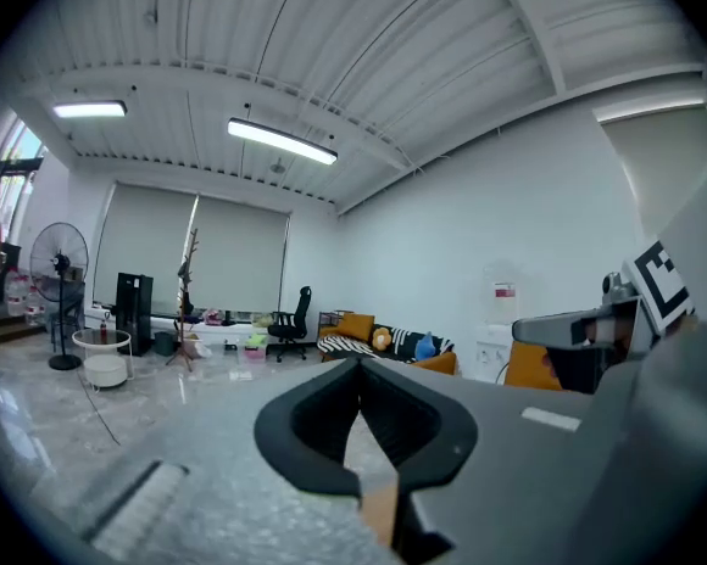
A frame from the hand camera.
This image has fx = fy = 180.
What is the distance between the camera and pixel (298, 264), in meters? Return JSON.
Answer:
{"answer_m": 3.50}
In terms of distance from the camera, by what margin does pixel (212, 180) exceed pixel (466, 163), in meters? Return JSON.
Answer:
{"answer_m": 1.03}
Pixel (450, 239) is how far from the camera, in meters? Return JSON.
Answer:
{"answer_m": 1.79}
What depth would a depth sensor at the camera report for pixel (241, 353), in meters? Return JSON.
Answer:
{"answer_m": 2.39}
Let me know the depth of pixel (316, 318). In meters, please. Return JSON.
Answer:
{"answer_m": 3.62}
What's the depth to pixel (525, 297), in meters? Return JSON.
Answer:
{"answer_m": 1.15}
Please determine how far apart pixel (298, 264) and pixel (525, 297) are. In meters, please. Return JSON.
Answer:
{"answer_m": 3.43}
